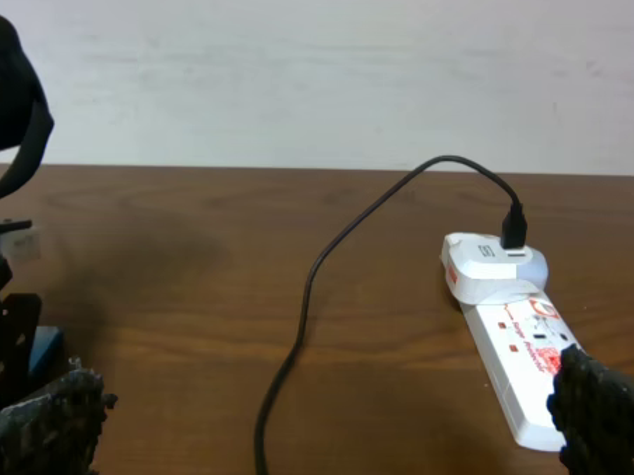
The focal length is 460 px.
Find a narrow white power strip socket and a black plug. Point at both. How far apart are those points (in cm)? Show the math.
Narrow white power strip socket: at (521, 332), depth: about 31.2 cm
Black plug: at (515, 226), depth: about 33.2 cm
Offset in the image plane: about 7.4 cm
Depth offset = 33.2 - 31.2 = 2.0 cm
Total distance = sqrt(offset in the image plane^2 + depth offset^2) = sqrt(7.4^2 + 2.0^2) = 7.7 cm
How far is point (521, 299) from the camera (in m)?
0.335
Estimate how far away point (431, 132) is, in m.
0.583
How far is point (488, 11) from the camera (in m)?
0.507
